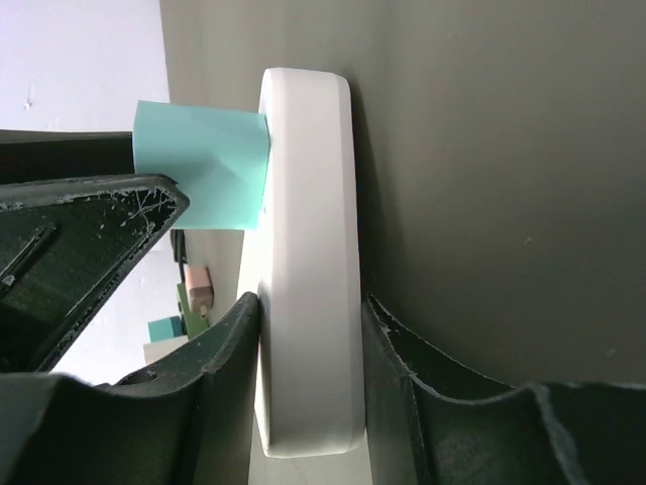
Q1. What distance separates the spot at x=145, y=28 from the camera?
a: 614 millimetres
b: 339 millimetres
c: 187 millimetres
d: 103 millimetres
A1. a: 614 millimetres

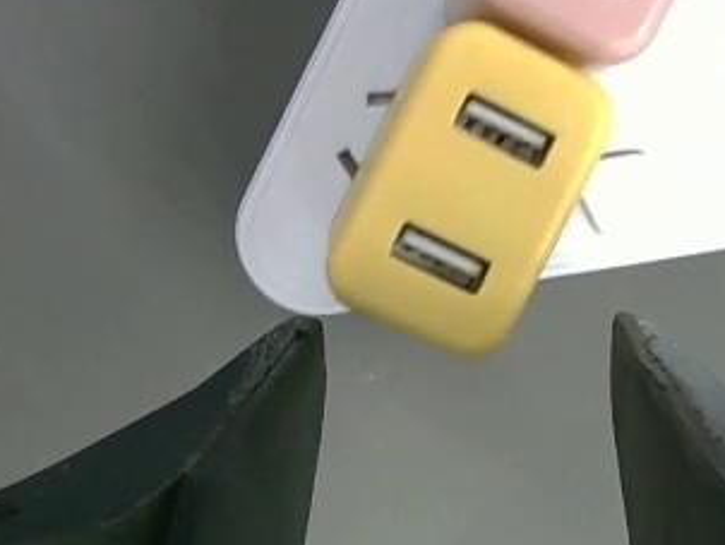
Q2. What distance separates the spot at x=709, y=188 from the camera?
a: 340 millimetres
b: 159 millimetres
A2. b: 159 millimetres

